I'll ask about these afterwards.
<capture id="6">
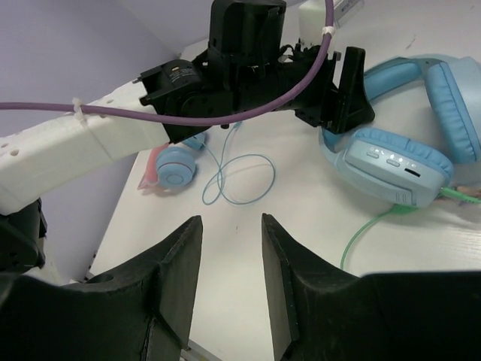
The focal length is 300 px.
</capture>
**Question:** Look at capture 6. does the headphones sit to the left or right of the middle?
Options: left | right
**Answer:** right

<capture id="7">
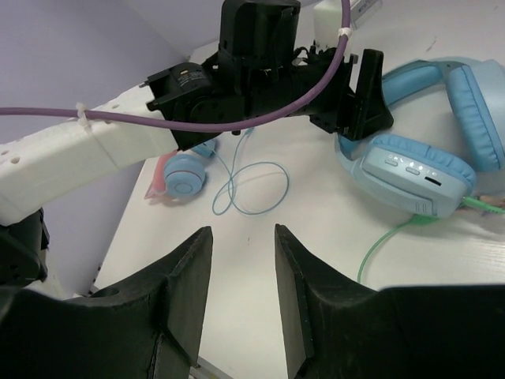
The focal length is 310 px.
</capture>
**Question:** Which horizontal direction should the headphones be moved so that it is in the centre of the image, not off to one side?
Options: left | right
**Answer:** left

